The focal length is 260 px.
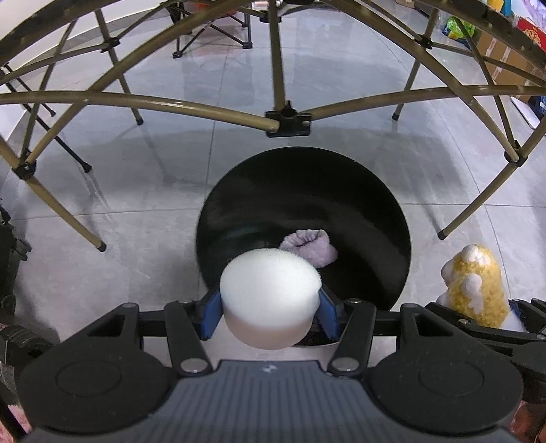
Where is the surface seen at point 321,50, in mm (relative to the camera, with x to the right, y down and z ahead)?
(215, -758, 951)

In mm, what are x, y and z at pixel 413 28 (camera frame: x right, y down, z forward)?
(1110, -1529, 1387)

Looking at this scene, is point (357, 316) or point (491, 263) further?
point (491, 263)

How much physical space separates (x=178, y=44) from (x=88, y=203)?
814 millimetres

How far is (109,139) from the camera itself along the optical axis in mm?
680

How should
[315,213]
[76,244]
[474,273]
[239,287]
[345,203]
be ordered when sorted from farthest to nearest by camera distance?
[76,244] > [315,213] > [345,203] > [474,273] > [239,287]

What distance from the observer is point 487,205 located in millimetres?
603

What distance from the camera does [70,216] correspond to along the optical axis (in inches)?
15.17

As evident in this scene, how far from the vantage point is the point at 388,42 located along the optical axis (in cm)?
108.7

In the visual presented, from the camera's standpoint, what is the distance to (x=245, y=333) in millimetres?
122

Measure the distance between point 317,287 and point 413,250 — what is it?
0.50 meters

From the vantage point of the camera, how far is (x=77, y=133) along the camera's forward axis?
0.71m

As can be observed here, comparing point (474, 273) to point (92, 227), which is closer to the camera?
point (474, 273)

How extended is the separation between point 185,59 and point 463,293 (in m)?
1.18

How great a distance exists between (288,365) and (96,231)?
0.65 meters

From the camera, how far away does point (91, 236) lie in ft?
1.52

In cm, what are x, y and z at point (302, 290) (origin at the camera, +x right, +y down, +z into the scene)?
(1.5, 3.4, 12.5)

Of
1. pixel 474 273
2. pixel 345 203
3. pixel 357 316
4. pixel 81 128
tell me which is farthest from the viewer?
pixel 81 128

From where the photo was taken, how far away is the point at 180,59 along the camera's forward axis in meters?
0.91

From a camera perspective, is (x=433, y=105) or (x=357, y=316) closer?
(x=357, y=316)

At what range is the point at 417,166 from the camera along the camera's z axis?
0.65m

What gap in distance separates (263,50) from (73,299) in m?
1.11

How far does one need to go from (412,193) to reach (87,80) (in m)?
1.45
